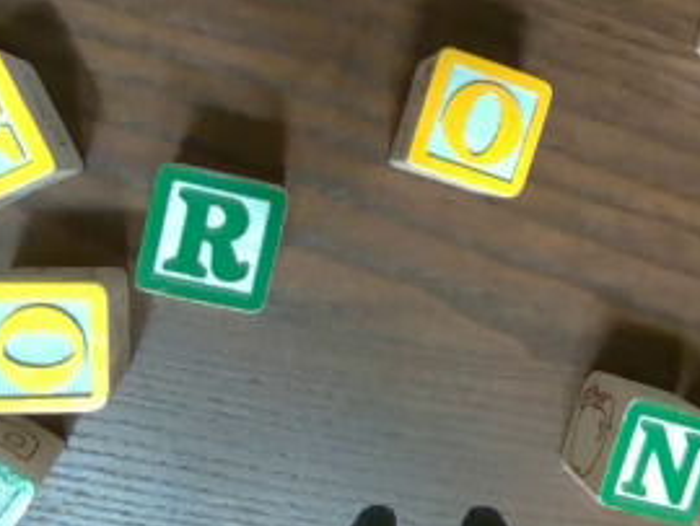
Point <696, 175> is 0.000 m above the table.
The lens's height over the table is 0.229 m.
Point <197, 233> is 0.030 m above the table.
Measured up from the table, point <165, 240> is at 0.030 m.
